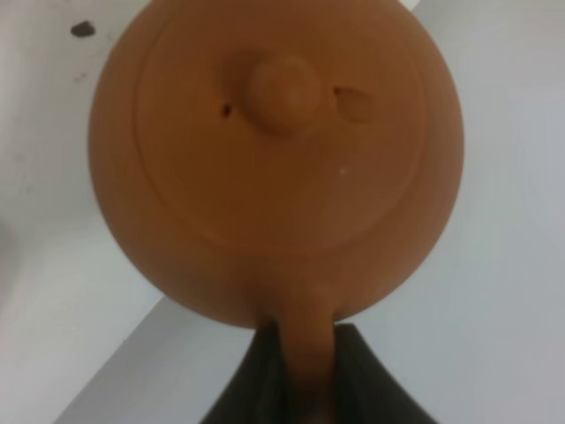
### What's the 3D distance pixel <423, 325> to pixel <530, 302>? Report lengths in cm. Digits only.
7.5

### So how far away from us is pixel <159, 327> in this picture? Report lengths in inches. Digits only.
15.3

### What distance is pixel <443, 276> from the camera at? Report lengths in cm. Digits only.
37.6

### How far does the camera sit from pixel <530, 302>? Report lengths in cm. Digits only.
37.7

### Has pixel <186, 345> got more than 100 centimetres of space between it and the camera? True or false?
False.

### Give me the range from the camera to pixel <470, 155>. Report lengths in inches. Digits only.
14.5

